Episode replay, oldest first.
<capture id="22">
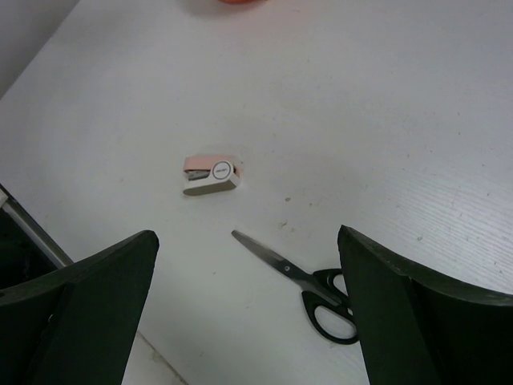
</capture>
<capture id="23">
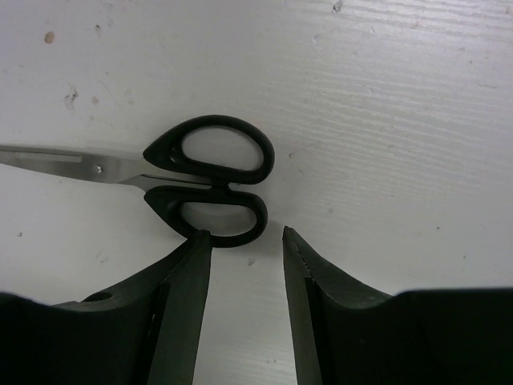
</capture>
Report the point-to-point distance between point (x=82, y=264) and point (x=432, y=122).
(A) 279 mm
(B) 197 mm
B

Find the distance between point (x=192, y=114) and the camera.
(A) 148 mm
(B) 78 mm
A

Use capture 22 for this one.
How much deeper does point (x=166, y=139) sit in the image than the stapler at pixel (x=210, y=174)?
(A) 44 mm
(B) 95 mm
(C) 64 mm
C

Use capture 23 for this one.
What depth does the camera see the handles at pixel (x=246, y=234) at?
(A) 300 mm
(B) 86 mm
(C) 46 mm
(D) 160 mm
D

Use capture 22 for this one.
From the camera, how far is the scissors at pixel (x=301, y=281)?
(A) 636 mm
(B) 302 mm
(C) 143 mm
B

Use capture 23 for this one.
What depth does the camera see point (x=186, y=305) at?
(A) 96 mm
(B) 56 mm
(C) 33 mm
A

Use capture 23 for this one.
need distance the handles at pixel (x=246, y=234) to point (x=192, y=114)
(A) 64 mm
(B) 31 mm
A

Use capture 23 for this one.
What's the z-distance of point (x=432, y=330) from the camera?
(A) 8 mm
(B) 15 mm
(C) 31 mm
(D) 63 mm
C

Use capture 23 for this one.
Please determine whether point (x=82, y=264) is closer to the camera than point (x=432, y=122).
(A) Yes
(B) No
B

